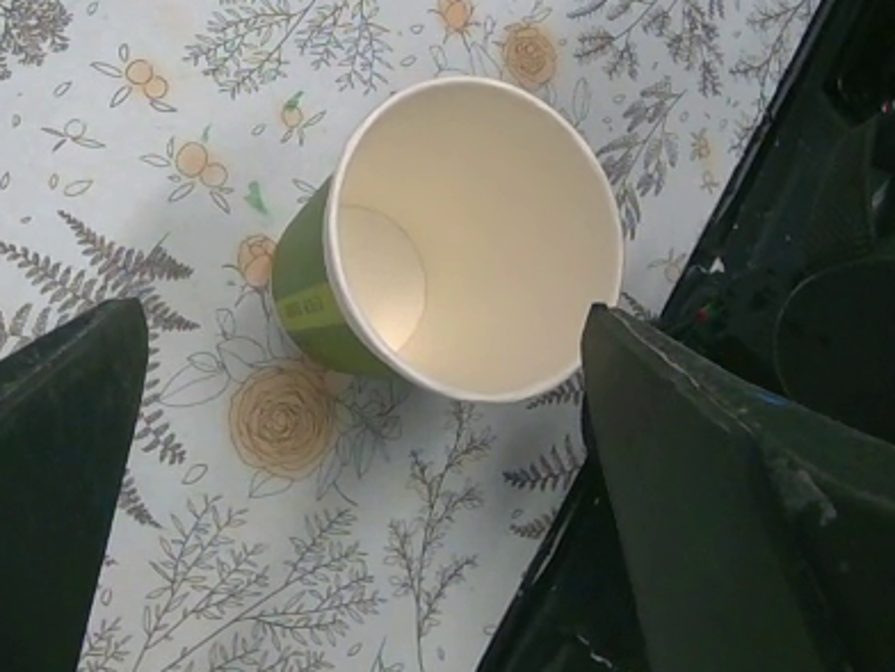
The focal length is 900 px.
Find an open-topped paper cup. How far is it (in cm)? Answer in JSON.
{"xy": [453, 252], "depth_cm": 32.7}
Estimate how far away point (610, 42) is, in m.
0.412
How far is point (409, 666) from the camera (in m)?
0.319
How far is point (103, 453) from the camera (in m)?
0.129
